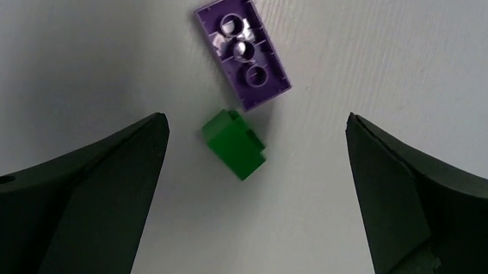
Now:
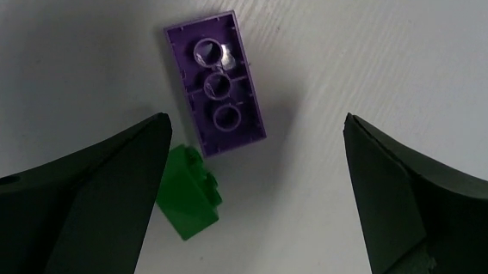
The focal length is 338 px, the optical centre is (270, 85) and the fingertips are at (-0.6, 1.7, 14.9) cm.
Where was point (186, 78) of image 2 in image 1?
[218, 49]
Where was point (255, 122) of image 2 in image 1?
[280, 76]
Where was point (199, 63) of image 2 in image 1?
[226, 35]
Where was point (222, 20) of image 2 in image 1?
out of view
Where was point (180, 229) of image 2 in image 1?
[237, 172]
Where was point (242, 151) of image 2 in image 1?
[274, 101]
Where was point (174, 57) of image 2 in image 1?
[206, 33]
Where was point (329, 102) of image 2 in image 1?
[339, 55]
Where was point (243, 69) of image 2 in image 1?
[262, 34]
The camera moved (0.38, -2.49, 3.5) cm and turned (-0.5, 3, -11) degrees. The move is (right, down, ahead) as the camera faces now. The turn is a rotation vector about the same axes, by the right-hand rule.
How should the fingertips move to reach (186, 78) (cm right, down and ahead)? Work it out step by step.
Match in image 1: (218, 49)
Lens distortion: small
With the camera's turn undone = (218, 49) rotated by (0.5, -3, 11) degrees = (208, 35)
Parallax in y = 35 - 78 = -43 px
Pixels from centre = 35 - 85 = -50 px
Depth = (focal length · move down - pixels from centre · move ahead) / parallax = (338 · (-2.49) - (-50) · 3.5) / (-43) = (-841.62 - (-175)) / (-43) = -666.62 / (-43) = 15.5 cm
Right of the camera = (x - centre x) · depth / focal length = (186 - 270) · 15.5 / 338 = -3.9 cm
Down from the camera = (y - centre y) · depth / focal length = (78 - 85) · 15.5 / 338 = -0.3 cm
From the fingertips = (right, down, depth) - fingertips = (-3.9, -0.3, 15.5) - (-0.6, 1.7, 14.9) = (-3.3, -2.0, 0.6) cm
Between the fingers? no
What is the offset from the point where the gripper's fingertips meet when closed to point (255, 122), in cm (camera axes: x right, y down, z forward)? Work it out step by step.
Match in image 1: (280, 76)
Lens distortion: small
With the camera's turn undone = (280, 76) rotated by (0.5, -3, 11) degrees = (264, 73)
Parallax in y = 73 - 122 = -49 px
Pixels from centre = 73 - 85 = -12 px
Depth = (focal length · move down - pixels from centre · move ahead) / parallax = (338 · (-2.49) - (-12) · 3.5) / (-49) = (-841.62 - (-42)) / (-49) = -799.62 / (-49) = 16.3 cm
Right of the camera = (x - centre x) · depth / focal length = (255 - 270) · 16.3 / 338 = -0.7 cm
Down from the camera = (y - centre y) · depth / focal length = (122 - 85) · 16.3 / 338 = 1.8 cm
From the fingertips = (right, down, depth) - fingertips = (-0.7, 1.8, 16.3) - (-0.6, 1.7, 14.9) = (-0.1, 0.1, 1.4) cm
Between the fingers? maybe
